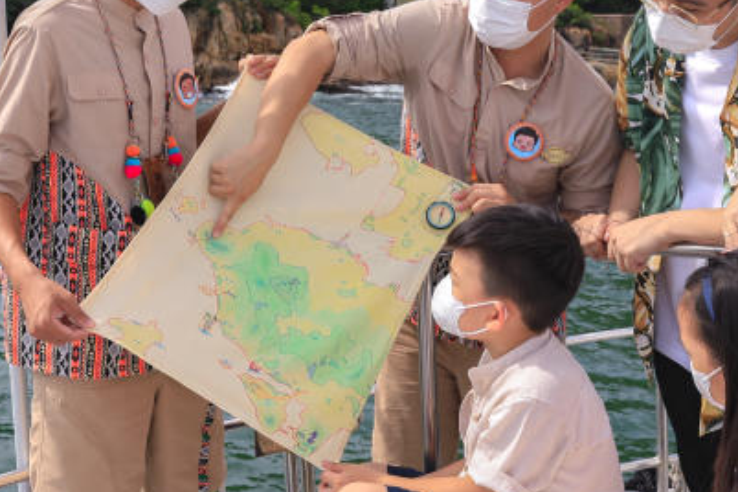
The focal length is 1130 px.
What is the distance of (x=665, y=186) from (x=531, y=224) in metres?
0.34

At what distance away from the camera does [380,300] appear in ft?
7.00

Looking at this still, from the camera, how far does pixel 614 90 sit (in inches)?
88.5

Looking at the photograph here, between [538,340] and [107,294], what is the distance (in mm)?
727

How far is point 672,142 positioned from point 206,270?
2.86 ft

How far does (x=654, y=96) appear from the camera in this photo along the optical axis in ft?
6.83

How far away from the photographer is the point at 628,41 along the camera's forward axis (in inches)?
85.1

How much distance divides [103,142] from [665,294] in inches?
41.2

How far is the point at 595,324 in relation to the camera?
1390cm

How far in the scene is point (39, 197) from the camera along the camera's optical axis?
1.95 m

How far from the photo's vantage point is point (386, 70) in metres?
2.15

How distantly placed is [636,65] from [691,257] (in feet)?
1.21

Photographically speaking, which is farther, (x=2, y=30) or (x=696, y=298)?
(x=2, y=30)

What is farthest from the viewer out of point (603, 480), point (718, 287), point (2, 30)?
point (2, 30)

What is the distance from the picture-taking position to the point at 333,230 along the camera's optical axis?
2.14 metres

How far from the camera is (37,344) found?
1940 mm

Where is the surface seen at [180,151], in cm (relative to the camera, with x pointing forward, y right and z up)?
(208, -35, 18)

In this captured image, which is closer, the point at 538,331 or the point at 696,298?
the point at 696,298

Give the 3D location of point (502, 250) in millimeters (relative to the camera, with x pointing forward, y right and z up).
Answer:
(1886, 218, -6)

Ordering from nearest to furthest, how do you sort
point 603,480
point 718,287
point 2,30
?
point 718,287
point 603,480
point 2,30

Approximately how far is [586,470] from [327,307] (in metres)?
0.55

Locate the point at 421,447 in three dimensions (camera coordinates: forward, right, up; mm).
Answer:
(2410, 107, -416)

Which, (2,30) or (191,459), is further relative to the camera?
(2,30)
